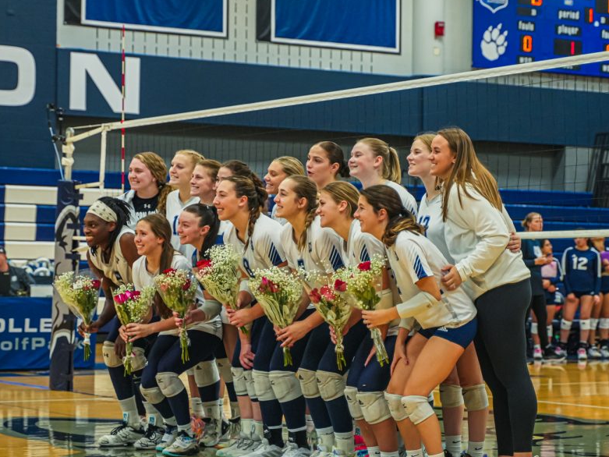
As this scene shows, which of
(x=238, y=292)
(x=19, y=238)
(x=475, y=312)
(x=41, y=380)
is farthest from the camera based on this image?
(x=19, y=238)

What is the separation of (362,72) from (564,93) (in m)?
3.73

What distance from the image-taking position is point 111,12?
1702 centimetres

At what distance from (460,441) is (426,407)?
0.71 m

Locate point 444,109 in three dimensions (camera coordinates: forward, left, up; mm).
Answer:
(18774, -2278, 1931)

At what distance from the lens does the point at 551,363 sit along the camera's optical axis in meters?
13.8

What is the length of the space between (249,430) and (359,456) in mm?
877

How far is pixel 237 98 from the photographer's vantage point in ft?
56.9

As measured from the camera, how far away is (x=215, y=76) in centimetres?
1719

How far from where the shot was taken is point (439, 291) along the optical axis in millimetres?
4860

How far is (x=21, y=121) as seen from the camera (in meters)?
16.0

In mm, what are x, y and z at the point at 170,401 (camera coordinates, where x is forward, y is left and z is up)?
(6193, 721, -928)

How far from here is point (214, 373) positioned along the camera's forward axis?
640 centimetres

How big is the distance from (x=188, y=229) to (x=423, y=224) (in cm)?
143

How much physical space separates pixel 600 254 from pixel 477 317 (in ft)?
33.3

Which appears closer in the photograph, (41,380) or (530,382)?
(530,382)

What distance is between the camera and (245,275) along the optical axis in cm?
591

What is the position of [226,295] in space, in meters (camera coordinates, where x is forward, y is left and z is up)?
(5.77, 0.39, -0.33)

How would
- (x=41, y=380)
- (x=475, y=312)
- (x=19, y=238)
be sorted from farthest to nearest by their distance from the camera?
(x=19, y=238)
(x=41, y=380)
(x=475, y=312)

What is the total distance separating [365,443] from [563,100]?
50.1 ft

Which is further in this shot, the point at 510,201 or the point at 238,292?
the point at 510,201

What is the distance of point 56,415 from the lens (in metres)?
7.90

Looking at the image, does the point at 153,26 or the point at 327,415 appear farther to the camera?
the point at 153,26
